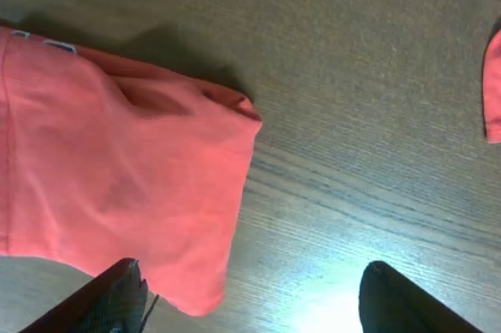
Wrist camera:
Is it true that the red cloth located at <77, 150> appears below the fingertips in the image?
No.
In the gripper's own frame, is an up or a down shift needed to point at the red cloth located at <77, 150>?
It's down.
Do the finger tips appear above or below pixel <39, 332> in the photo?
The finger tips appear above pixel <39, 332> in the photo.
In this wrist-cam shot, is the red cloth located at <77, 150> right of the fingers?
no
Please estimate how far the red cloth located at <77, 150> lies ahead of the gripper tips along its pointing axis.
Around 146 mm to go.
